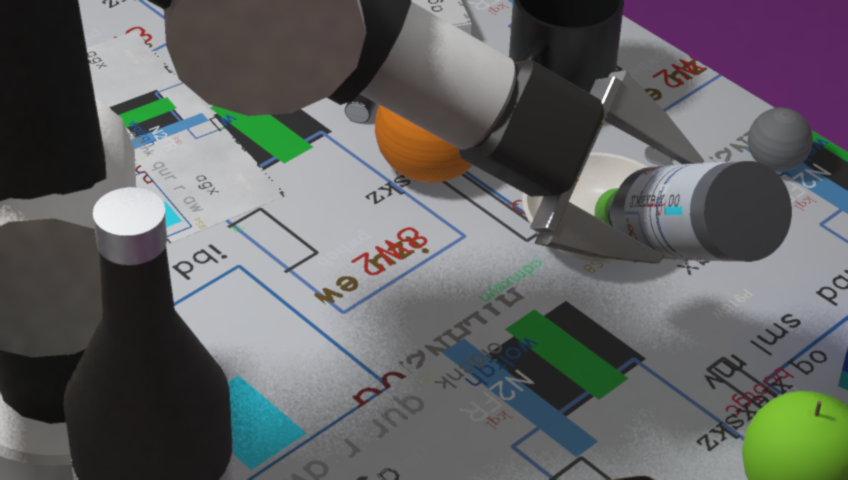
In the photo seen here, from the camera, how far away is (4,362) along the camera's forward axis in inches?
42.53

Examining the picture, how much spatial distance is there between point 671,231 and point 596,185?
241 mm

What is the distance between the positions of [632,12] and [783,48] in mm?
222

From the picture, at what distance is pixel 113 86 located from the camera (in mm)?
1374

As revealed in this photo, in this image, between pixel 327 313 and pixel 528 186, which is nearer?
pixel 528 186

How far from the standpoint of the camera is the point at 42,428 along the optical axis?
1.095 m

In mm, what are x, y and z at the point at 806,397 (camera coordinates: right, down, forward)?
(211, 87, 1090)

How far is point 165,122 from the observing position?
1.347 metres

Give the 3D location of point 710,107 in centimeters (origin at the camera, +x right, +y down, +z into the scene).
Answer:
(19.9, -9.2, 137.6)

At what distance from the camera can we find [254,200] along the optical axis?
50.83 inches

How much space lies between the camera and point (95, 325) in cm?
102.9

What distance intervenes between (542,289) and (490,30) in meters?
0.269

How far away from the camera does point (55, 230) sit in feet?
3.217

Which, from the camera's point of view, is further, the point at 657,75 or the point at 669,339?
the point at 657,75

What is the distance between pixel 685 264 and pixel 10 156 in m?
0.474

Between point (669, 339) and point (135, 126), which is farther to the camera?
point (135, 126)

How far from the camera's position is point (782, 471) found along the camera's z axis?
3.515 ft

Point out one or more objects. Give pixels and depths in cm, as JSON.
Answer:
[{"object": "bottle", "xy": [702, 210], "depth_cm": 102.6}]
